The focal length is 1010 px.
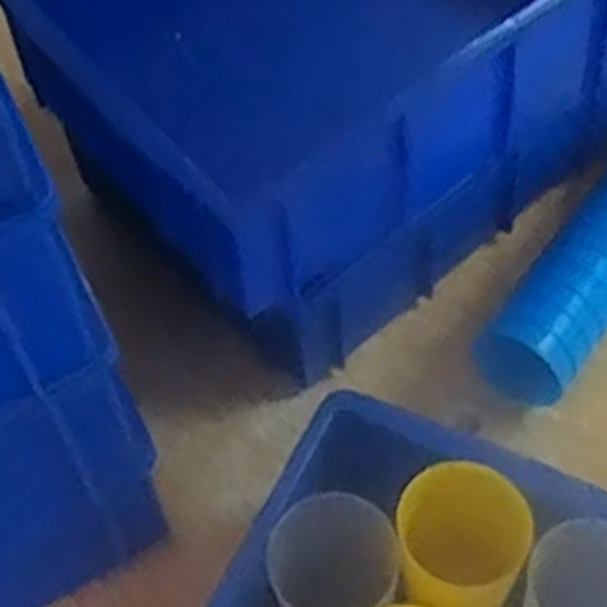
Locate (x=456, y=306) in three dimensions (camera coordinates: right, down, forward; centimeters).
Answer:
(10.7, 0.2, 70.3)

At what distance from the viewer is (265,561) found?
0.489 metres

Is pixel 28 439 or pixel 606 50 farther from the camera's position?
pixel 606 50

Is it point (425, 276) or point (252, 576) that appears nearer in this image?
point (252, 576)

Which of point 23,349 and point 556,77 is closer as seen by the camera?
point 23,349

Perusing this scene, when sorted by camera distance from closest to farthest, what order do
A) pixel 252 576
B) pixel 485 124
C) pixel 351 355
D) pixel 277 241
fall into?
pixel 252 576
pixel 277 241
pixel 485 124
pixel 351 355

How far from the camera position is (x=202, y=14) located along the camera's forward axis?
2.387 feet

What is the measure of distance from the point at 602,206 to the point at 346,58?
22.8 cm

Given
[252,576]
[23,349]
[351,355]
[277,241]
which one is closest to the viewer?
[23,349]

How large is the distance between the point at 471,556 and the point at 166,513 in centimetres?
18.0

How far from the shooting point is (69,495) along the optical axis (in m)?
0.505

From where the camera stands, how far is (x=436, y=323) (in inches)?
27.50

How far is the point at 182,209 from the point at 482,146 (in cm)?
18.9

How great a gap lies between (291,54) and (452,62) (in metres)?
0.229

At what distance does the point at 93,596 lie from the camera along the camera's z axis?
58.3 cm

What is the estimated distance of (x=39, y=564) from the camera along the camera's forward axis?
1.770 feet

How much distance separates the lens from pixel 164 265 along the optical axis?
2.607 ft

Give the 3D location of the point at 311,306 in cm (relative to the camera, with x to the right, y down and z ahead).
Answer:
(0.5, 0.1, 60.0)

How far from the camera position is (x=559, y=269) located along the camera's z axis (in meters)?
0.659

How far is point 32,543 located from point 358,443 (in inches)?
6.81

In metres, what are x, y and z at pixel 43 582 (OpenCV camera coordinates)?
(-0.142, 0.152, 0.561)

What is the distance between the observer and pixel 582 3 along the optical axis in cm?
59.8

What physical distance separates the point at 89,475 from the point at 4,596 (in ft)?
0.337
